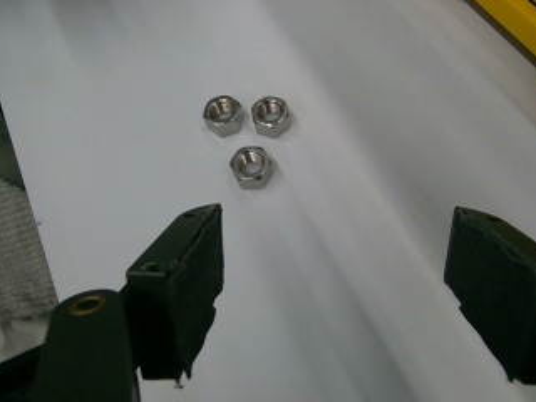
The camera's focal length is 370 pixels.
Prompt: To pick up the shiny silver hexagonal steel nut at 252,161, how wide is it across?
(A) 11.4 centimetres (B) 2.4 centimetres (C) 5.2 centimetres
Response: B

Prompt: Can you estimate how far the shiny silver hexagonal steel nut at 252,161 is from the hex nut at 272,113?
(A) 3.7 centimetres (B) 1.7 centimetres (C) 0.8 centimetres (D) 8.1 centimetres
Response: A

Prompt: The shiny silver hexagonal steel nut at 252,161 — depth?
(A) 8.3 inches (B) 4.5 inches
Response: A

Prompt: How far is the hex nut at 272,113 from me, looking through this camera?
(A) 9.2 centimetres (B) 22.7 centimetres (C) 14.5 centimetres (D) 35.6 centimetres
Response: B

